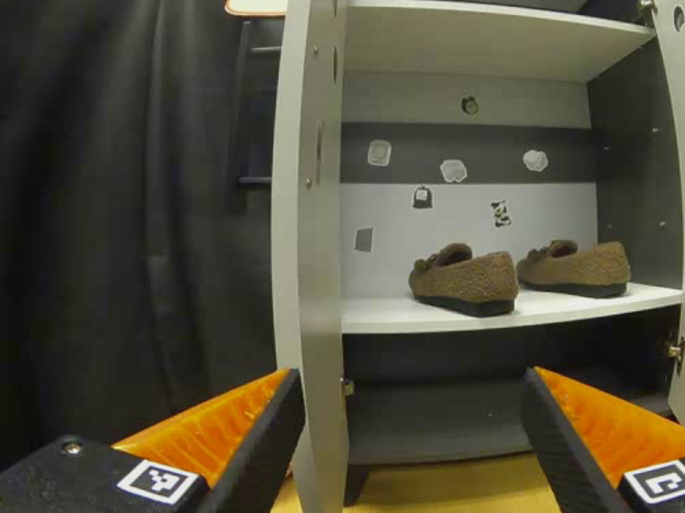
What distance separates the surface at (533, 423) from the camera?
13.3 centimetres
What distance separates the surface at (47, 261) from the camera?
56.5 centimetres
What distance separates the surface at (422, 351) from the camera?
73.3 centimetres
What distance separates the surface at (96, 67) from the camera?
61.8 centimetres
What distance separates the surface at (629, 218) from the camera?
59.5 centimetres
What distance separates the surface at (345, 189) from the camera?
74.0 centimetres
